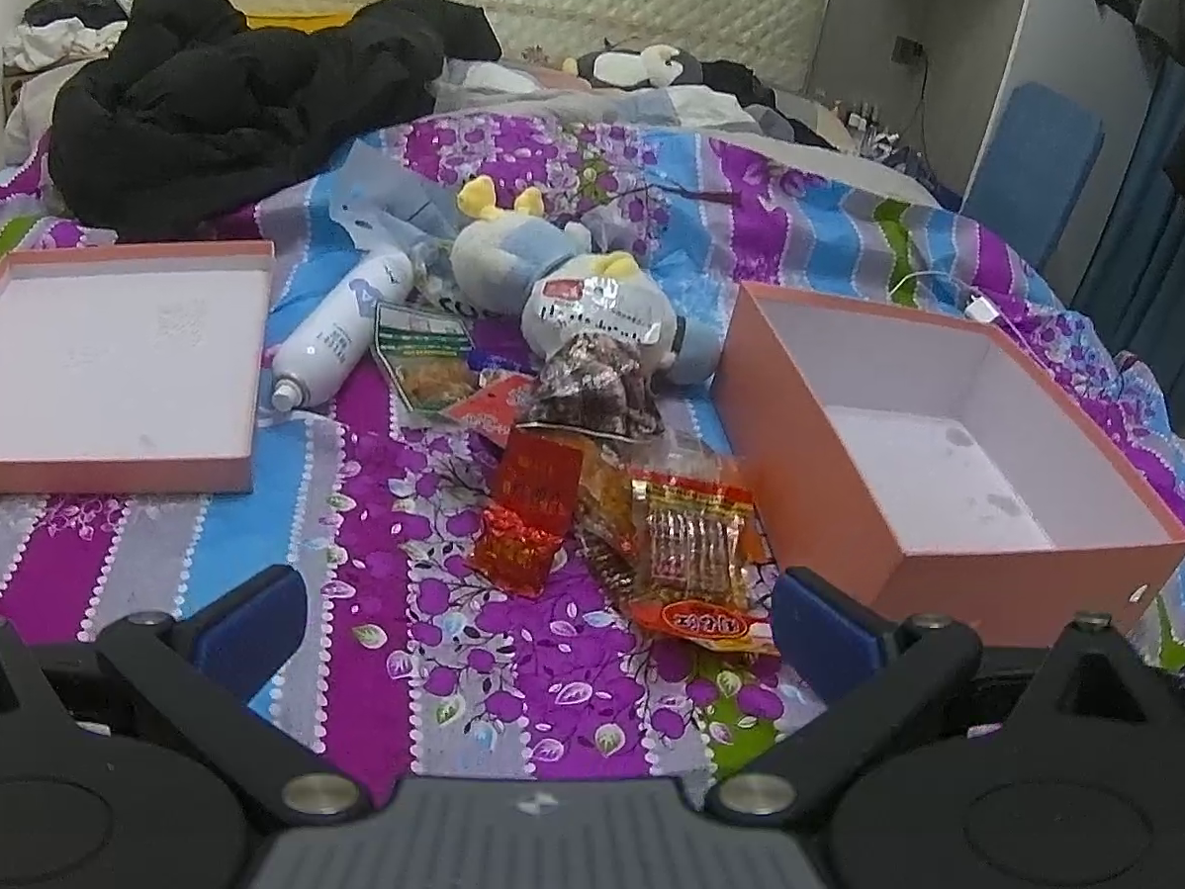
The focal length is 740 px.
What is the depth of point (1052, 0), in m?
1.52
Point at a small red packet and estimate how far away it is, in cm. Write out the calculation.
Location: (528, 515)
Endpoints: (501, 588), (554, 442)
Apparent size = √((554 − 501)² + (588 − 442)²) = 155 px
True size ≈ 10.1 cm
Depth = focal length × true size / apparent size = 740 × 10.1 / 155 = 48.2 cm
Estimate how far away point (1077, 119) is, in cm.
146.0
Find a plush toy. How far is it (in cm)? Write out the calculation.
Location: (533, 270)
Endpoints: (470, 223), (694, 383)
Apparent size = √((694 − 470)² + (383 − 223)²) = 275 px
True size ≈ 25.3 cm
Depth = focal length × true size / apparent size = 740 × 25.3 / 275 = 68.1 cm
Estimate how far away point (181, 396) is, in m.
0.55
